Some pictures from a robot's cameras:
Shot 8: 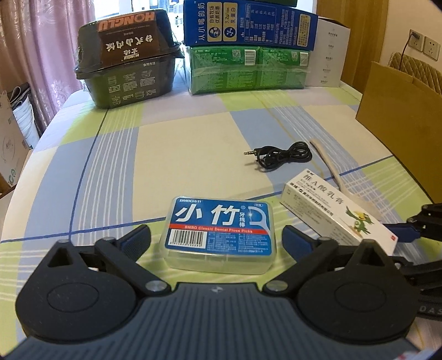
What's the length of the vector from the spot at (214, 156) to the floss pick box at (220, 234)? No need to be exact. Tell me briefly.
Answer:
It comes to 122mm.
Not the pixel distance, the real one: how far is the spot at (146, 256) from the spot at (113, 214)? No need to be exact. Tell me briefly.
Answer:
Just about 59mm.
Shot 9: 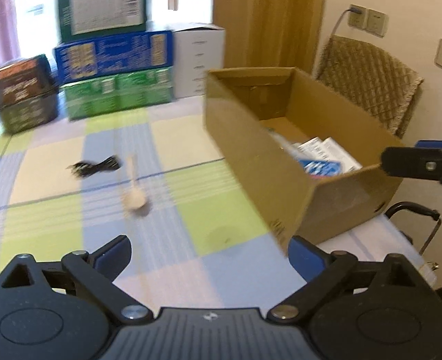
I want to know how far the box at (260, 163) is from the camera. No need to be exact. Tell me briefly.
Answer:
Depth: 330mm.
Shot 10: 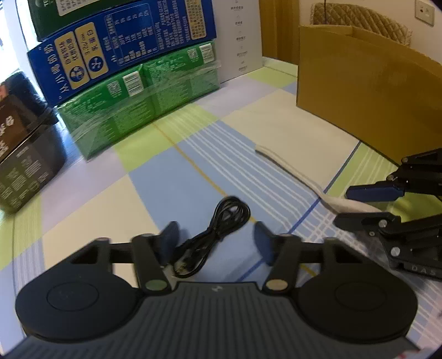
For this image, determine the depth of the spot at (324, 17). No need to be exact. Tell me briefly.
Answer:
About 545mm from the camera.
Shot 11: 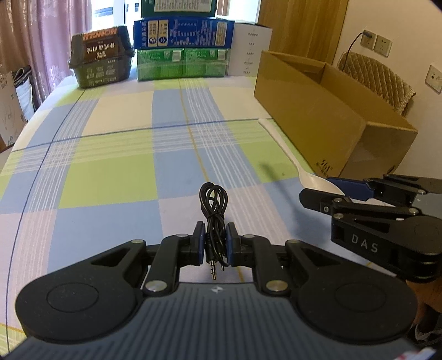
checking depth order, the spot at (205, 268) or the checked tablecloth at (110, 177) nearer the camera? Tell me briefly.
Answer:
The nearer one is the spot at (205, 268).
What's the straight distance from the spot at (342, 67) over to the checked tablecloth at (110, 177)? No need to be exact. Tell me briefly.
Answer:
Best guess: 1044mm.
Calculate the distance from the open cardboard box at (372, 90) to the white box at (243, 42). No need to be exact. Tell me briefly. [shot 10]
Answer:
About 274mm.
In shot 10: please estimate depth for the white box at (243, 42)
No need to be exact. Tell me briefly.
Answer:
346mm.
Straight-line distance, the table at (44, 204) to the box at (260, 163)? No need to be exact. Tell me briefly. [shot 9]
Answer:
It's about 344mm.
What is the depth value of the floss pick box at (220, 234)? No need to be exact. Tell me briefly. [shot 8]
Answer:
Around 143mm.
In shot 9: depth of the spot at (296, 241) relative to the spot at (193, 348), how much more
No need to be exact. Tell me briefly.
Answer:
Approximately 82mm.
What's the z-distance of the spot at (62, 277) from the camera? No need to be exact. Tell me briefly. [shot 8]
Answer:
52mm from the camera.
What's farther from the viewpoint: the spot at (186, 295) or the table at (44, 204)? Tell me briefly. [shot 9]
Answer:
The table at (44, 204) is further.
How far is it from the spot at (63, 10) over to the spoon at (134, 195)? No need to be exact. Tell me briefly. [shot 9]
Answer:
About 417mm apart.
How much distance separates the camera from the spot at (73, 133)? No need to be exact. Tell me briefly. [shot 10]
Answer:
Looks like 224mm.
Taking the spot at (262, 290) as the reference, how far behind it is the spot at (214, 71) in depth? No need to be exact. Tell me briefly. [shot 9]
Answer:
Roughly 177mm.
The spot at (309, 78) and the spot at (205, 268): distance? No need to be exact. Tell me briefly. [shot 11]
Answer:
Roughly 313mm in a straight line.
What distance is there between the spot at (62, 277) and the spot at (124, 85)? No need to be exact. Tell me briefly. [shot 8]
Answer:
Looks like 348mm.
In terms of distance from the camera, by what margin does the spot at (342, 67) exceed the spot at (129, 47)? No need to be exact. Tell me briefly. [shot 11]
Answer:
Roughly 289mm farther from the camera.
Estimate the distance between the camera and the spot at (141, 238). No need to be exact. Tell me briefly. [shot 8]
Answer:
Somewhere near 126mm.
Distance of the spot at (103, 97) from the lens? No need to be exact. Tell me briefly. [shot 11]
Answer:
Around 446mm.
